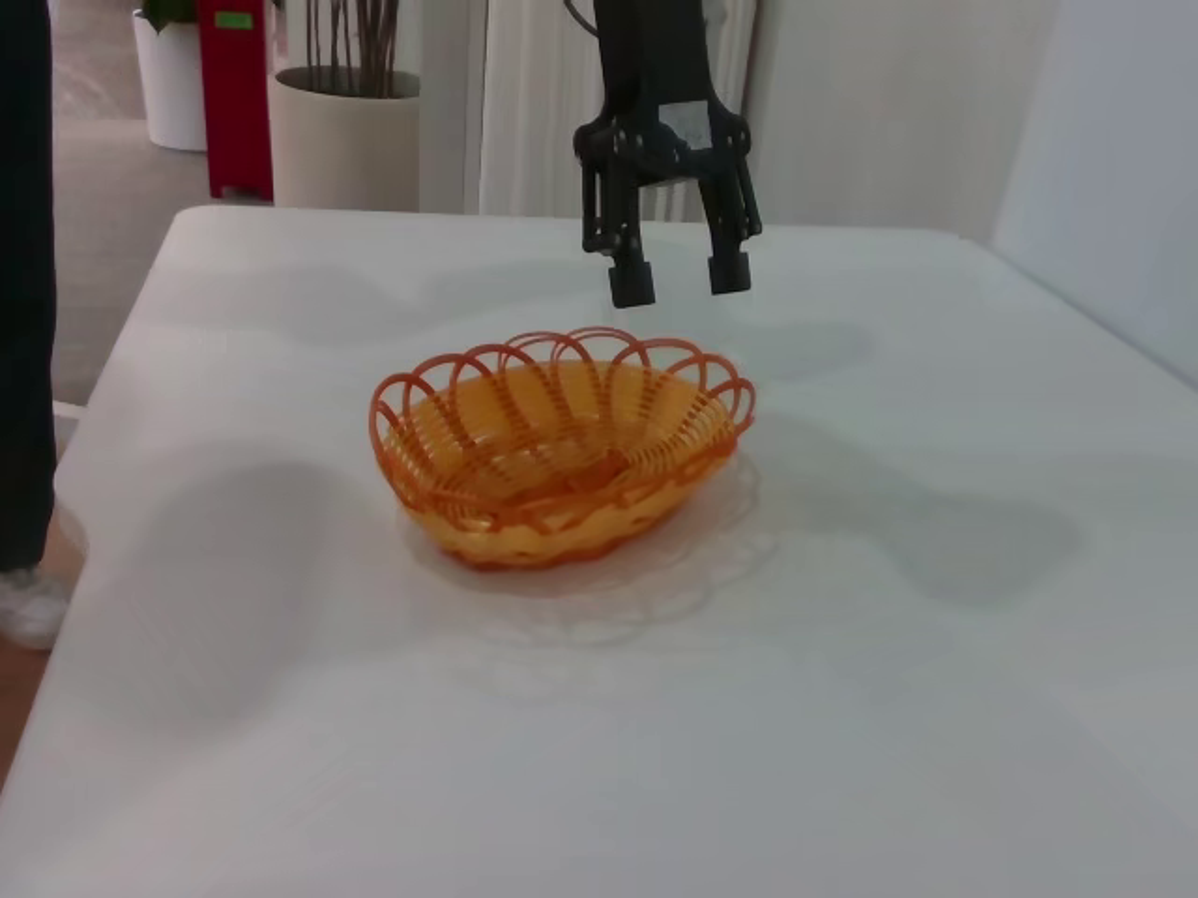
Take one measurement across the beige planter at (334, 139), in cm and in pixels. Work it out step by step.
True size: about 32.2 cm
Edges: (272, 139), (418, 139)
Size in the image = 418 - 272 = 146 px
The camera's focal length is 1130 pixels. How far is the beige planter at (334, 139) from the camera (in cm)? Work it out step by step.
Depth = focal length * true size / size in the image = 1130 * 32.2 / 146 = 249.2 cm
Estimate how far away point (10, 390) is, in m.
1.38
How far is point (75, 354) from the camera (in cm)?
231.5
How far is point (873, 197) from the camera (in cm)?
145.8
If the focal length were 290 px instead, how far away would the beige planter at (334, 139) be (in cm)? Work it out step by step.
Depth = focal length * true size / size in the image = 290 * 32.2 / 146 = 64.0 cm
